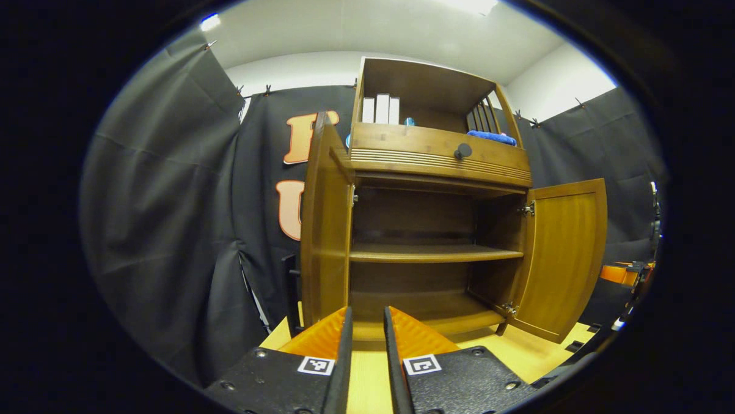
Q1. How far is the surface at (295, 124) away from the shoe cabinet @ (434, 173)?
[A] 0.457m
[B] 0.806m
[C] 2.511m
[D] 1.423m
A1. [B]

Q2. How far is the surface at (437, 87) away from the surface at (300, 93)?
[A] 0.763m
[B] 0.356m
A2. [A]

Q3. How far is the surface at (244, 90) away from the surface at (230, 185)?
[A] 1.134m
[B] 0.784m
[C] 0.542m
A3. [B]

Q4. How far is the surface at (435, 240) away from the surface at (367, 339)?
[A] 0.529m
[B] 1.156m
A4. [A]

